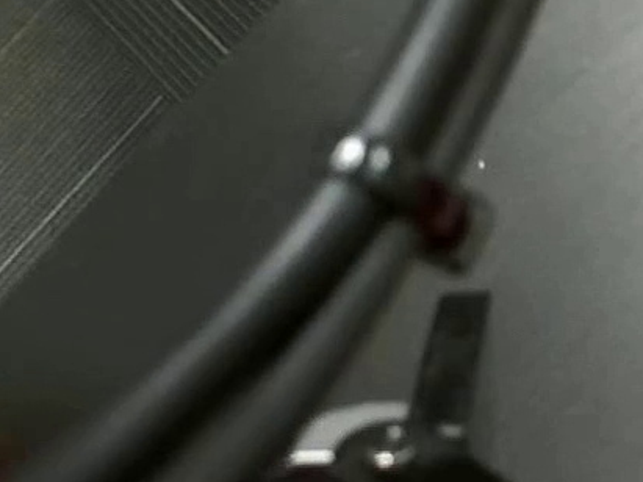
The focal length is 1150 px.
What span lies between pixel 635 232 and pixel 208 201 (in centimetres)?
11.1

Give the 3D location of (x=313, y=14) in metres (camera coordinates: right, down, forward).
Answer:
(-0.001, -0.058, 0.301)

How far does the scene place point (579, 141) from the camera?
252mm

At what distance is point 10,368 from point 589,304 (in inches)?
5.93

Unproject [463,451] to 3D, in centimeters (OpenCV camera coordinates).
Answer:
(1.5, 2.2, 11.9)

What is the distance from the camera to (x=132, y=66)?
4.719 ft

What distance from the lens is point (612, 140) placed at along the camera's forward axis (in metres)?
0.248

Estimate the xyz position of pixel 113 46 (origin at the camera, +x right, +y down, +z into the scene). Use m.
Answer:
(-0.241, -0.236, 1.466)

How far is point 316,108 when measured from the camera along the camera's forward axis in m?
0.291

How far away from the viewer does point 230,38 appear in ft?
4.509

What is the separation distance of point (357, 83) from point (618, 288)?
88mm

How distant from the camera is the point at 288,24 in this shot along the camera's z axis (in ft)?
0.998

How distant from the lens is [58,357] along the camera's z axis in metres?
0.305

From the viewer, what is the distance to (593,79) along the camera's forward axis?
0.837ft

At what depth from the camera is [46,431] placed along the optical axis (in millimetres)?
300
